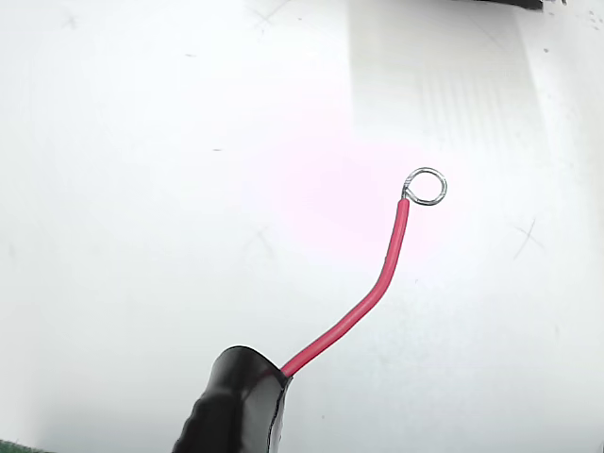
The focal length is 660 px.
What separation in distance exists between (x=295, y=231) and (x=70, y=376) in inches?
4.17

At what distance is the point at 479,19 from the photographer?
1.008 ft

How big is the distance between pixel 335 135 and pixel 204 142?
0.181 feet

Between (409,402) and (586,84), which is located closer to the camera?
(409,402)

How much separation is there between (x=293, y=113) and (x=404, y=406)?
13.1 centimetres

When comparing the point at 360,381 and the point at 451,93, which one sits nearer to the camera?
the point at 360,381

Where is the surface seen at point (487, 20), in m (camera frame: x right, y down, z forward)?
(0.086, -0.107, 0.307)

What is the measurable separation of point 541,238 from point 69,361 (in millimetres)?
195

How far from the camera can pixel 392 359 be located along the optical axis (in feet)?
0.767

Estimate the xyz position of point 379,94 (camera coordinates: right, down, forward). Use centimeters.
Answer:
(2.6, -5.9, 28.2)

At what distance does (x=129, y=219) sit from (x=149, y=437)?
8.9 centimetres

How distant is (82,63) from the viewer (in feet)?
0.953

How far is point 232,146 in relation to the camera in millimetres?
269

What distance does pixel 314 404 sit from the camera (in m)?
0.226

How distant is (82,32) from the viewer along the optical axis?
300 mm

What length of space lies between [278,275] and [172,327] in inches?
1.78

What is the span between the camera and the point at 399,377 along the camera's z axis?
23.1 centimetres

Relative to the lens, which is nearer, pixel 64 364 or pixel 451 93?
pixel 64 364

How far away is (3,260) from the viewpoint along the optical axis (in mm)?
246

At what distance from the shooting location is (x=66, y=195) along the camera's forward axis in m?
0.258

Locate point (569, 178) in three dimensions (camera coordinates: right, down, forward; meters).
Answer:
(0.110, -0.022, 0.267)
